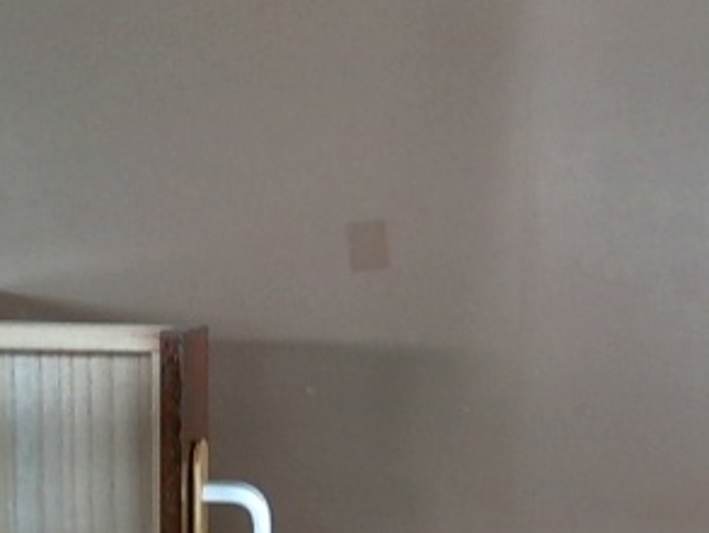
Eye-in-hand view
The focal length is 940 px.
<question>depth of the spot at x=3, y=233
(in cm) Roughly is fine.</question>
<answer>59 cm</answer>
<question>How far is the spot at x=323, y=413 located from the spot at x=640, y=522? (in cm) Roughly is fine.</question>
<answer>21 cm</answer>
<question>Can you tell how far the spot at x=323, y=413 is from the camera? (in cm) Roughly is fine.</question>
<answer>58 cm</answer>
<question>How far off is the spot at x=613, y=54 from whoever took this picture? (in cm) Roughly is fine.</question>
<answer>58 cm</answer>
<question>Measure the straight-line distance from the spot at x=480, y=260 to the spot at x=613, y=54. (in cm) Roughly is fine.</question>
<answer>15 cm</answer>
